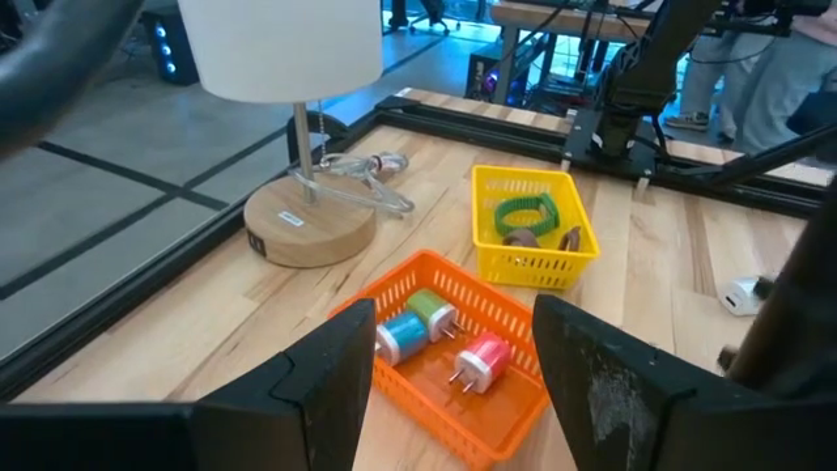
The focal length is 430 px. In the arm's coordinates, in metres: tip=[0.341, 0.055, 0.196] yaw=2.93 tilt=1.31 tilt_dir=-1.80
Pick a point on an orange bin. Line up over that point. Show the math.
Orange bin: at (498, 412)
Where the gripper would land: below the image
Offset right in the image ≈ 0.056 m
Offset up in the image ≈ 0.102 m
Image right, in the arm's axes = (cos(yaw), sin(yaw)) = (cos(2.93), sin(2.93)) = (-0.978, 0.210)
Image up, in the arm's axes = (-sin(yaw), cos(yaw)) = (-0.210, -0.978)
Move = offset right × image right + offset up × image up = 0.056 × (-0.978, 0.210) + 0.102 × (-0.210, -0.978) = (-0.076, -0.088) m
Target = tip + move = (0.341, 0.055) + (-0.076, -0.088) = (0.265, -0.033) m
Length of the move = √((-0.076)² + (-0.088)²) = 0.116 m
Lined up to begin with (within 0.02 m)? 0.116 ≥ 0.02, so no
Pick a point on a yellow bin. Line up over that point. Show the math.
Yellow bin: at (544, 267)
Where the gripper would land: below the image
Offset right in the image ≈ 0.112 m
Offset up in the image ≈ 0.230 m
Image right, in the arm's axes = (cos(yaw), sin(yaw)) = (cos(2.93), sin(2.93)) = (-0.978, 0.210)
Image up, in the arm's axes = (-sin(yaw), cos(yaw)) = (-0.210, -0.978)
Move = offset right × image right + offset up × image up = 0.112 × (-0.978, 0.210) + 0.230 × (-0.210, -0.978) = (-0.158, -0.201) m
Target = tip + move = (0.341, 0.055) + (-0.158, -0.201) = (0.183, -0.146) m
Length of the move = √((-0.158)² + (-0.201)²) = 0.256 m
Lined up to begin with (within 0.02 m)? 0.256 ≥ 0.02, so no
